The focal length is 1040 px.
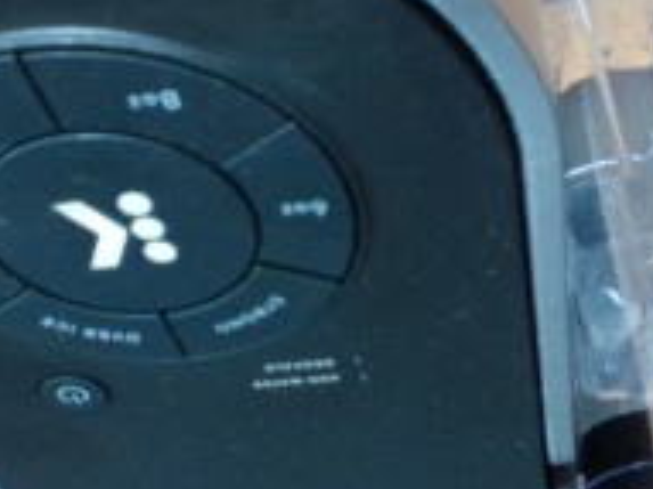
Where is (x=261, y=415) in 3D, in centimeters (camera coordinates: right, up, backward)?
(-1.1, -3.0, -18.4)

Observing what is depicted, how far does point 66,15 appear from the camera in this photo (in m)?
0.114

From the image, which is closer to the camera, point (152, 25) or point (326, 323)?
point (152, 25)

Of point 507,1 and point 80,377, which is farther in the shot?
point 80,377

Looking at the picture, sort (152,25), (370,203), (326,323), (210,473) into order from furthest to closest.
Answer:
(210,473) > (326,323) > (370,203) > (152,25)

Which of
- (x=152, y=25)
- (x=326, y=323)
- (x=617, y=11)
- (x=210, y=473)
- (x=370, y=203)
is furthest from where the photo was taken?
(x=617, y=11)

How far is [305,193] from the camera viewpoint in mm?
136

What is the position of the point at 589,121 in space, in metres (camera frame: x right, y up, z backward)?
(0.075, 0.035, -0.301)

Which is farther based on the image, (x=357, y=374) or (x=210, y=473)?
(x=210, y=473)

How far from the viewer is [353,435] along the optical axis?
0.189m

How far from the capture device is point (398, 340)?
0.164 meters

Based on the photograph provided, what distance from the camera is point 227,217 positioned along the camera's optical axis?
13.9 cm

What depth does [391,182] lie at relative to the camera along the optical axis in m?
0.135

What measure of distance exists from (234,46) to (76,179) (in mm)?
31

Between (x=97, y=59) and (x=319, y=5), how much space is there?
0.026m

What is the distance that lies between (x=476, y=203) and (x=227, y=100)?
37 mm

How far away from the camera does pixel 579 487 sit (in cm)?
21.3

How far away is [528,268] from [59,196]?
0.066m

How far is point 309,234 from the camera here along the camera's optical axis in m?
0.142

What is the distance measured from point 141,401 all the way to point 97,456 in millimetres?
24

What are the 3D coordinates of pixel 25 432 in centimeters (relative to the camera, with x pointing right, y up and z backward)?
(-5.5, -3.5, -19.1)

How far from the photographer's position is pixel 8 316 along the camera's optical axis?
0.159 metres

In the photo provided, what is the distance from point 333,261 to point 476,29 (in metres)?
0.043
